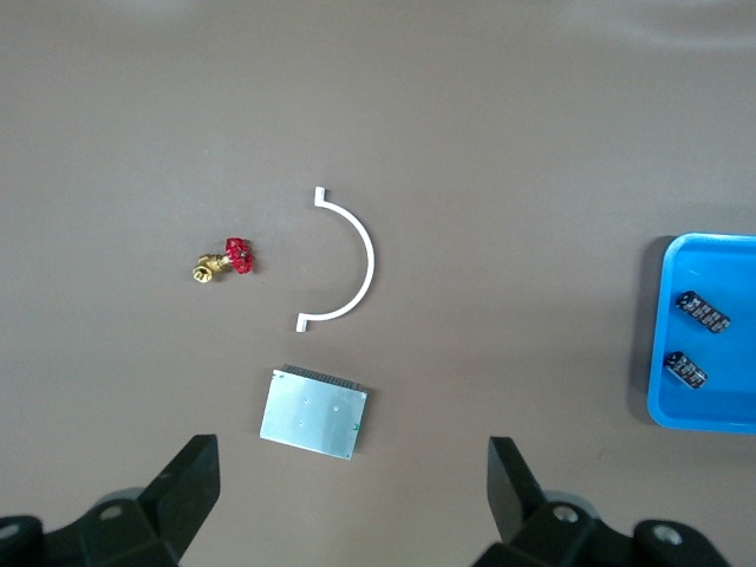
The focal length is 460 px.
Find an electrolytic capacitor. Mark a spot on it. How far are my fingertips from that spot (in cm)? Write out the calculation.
Where the fingertips would meet: pixel (353, 461), depth ≈ 16.4 cm
Electrolytic capacitor: pixel (691, 304), depth ≈ 59.4 cm
Forward = object depth - fingertip depth = 59.4 - 16.4 = 43.0 cm
Right of the fingertips ≈ 41.6 cm
Down from the fingertips ≈ -4.2 cm
Straight-line distance = √(forward² + right² + down²) = √(43.0² + 41.6² + (-4.2)²) = 60.0 cm
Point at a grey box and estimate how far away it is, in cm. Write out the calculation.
Location: (313, 408)
Opposite edges: (267, 399), (361, 423)
Span in the image = √((361 - 267)² + (423 - 399)²) = 97 px
Real span ≈ 13.2 cm
Distance from the camera = focal length × real span / span in the image = 460 × 13.2 / 97 = 62.6 cm
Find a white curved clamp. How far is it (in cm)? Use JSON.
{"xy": [321, 201], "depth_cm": 61.2}
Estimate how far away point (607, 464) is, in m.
0.648
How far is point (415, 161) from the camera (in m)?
0.621
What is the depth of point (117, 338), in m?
0.658
